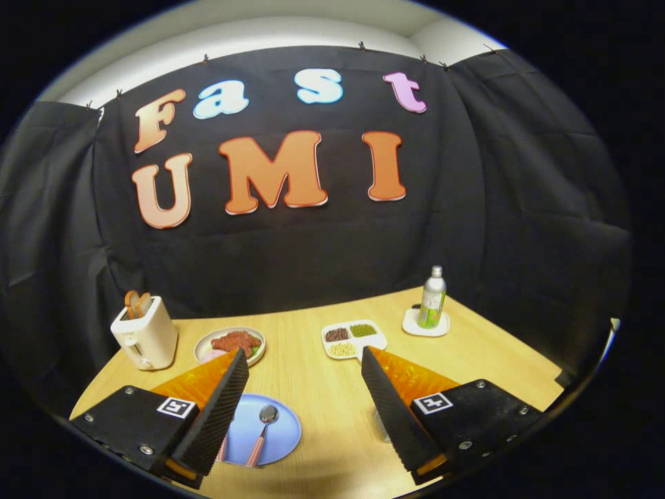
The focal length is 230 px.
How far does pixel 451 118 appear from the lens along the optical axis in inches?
30.60

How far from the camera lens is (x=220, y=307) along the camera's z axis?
77.0cm

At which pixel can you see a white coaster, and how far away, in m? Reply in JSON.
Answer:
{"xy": [440, 328], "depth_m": 0.514}

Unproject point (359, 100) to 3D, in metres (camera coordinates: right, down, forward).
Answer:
(0.132, -0.671, 0.707)

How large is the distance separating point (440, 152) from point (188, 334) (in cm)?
123.5

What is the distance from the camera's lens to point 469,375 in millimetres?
335

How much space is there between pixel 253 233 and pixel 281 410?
2.039ft

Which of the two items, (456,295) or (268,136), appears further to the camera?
(456,295)

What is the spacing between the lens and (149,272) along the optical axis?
2.319 ft

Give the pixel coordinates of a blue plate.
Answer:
(277,433)

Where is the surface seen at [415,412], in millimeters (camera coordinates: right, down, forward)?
(37, 74, 64)

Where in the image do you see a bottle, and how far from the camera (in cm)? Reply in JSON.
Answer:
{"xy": [433, 297], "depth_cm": 49.2}

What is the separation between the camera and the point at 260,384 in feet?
1.227

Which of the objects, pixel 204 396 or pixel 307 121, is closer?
pixel 204 396

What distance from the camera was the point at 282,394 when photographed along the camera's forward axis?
0.348 meters

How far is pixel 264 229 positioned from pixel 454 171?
0.824 metres

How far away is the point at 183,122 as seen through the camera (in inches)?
23.70

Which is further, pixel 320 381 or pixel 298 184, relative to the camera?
pixel 298 184

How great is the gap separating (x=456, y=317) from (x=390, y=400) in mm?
606

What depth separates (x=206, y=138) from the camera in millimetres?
638

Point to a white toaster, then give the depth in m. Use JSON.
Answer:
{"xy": [145, 336], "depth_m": 0.343}

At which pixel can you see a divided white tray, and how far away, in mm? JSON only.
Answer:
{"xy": [353, 339], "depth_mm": 510}
